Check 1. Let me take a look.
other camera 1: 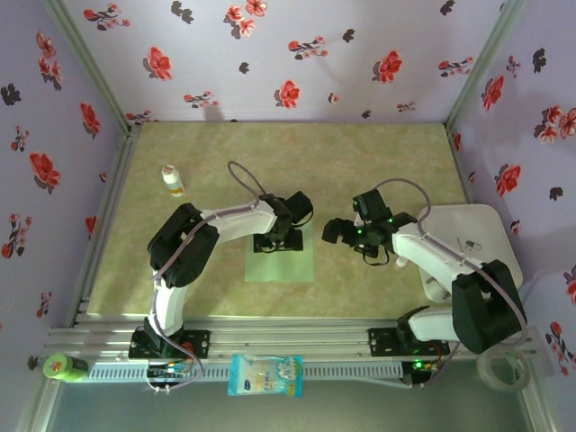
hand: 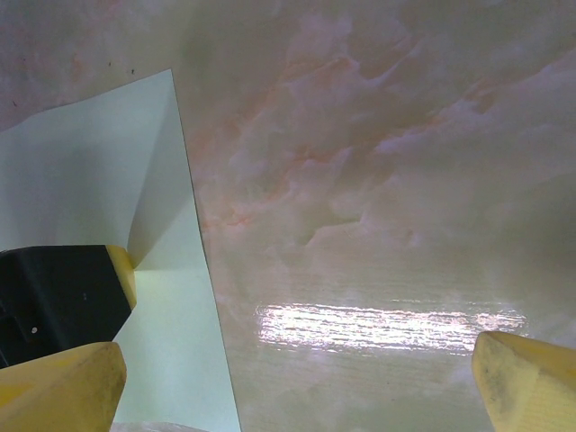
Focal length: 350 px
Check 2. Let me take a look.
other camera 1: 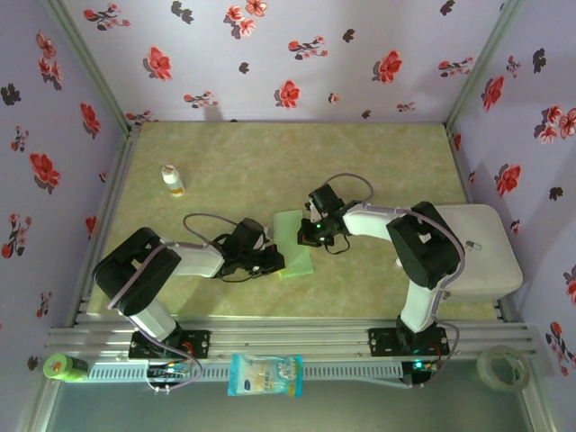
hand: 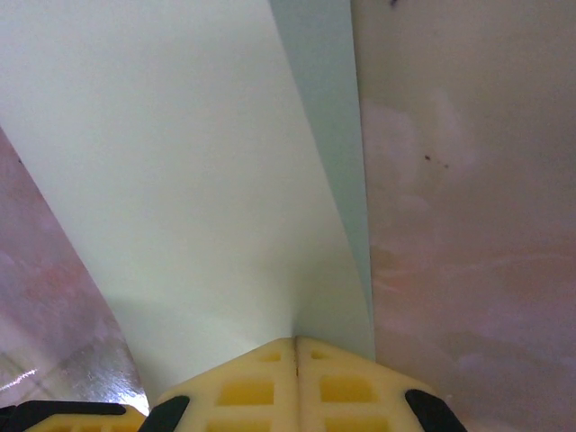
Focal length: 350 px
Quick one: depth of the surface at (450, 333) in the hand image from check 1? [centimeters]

Depth: 13.3 centimetres.

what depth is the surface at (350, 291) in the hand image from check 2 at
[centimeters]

About 8.2 centimetres from the camera.

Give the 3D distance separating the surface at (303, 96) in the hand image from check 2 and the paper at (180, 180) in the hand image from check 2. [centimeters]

Approximately 4.3 centimetres.

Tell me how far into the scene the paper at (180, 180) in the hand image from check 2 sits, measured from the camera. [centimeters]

The camera is 9.6 centimetres from the paper at (180, 180) in the hand image from check 2.

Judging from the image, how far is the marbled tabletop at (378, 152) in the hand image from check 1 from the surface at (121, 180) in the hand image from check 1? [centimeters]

Close to 14.1 centimetres.

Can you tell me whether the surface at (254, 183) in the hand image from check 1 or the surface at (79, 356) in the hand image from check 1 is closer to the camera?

It's the surface at (79, 356) in the hand image from check 1.

